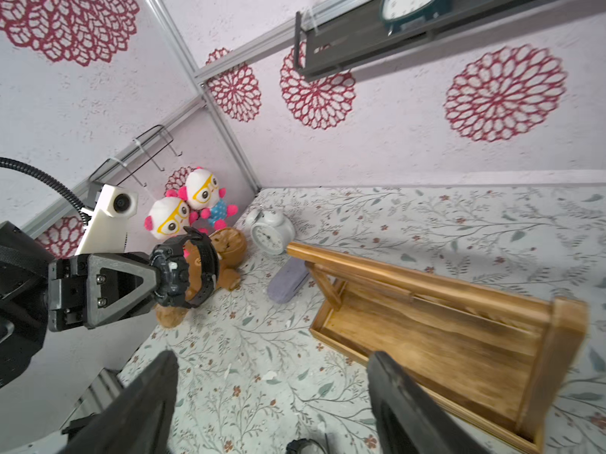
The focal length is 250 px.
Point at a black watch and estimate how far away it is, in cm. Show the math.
Location: (166, 257)
Opposite edges: (160, 271), (218, 262)
Apparent size = sqrt((218 - 160)^2 + (271 - 262)^2) = 59 px
True size: about 5.8 cm
Distance from the camera = focal length * true size / apparent size = 250 * 5.8 / 59 = 24.6 cm
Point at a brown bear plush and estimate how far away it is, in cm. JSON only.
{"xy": [229, 238], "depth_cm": 70.6}
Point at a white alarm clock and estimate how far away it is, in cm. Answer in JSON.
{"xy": [272, 227], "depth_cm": 61.8}
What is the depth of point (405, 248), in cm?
52.9
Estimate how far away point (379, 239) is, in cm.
57.5
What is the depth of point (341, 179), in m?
0.795
